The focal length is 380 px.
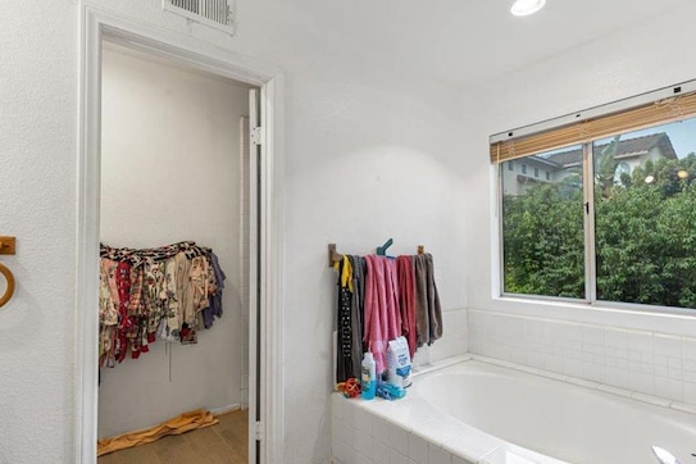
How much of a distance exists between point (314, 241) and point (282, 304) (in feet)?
1.29

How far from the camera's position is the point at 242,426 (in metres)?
2.70

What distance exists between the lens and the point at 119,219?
2571 millimetres

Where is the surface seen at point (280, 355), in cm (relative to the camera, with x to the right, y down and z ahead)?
(-35, 64, 196)

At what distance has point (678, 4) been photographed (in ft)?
6.60

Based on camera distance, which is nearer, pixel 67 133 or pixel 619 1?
pixel 67 133

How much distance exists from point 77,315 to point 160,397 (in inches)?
63.1

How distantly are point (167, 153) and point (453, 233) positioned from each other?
2221mm

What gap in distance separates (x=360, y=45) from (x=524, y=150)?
53.8 inches

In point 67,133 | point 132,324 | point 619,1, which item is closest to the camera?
point 67,133

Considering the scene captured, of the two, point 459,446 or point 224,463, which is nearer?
point 459,446

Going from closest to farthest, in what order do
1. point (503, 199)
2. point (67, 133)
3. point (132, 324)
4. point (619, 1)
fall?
point (67, 133) < point (619, 1) < point (132, 324) < point (503, 199)

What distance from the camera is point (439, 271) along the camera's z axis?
9.26ft

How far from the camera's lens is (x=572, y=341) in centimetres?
240

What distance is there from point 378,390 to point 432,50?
6.94 ft

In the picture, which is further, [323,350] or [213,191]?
[213,191]

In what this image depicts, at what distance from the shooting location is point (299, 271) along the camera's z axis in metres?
2.06

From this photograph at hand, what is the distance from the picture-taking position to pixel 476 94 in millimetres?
2990

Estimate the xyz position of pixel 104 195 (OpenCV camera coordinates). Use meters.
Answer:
(-1.62, -0.24, 2.51)

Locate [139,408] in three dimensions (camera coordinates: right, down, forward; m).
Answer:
(-1.44, 1.21, 2.58)

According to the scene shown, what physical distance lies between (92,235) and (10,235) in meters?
0.24

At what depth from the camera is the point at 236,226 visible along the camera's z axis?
307cm

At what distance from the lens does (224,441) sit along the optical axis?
247 centimetres
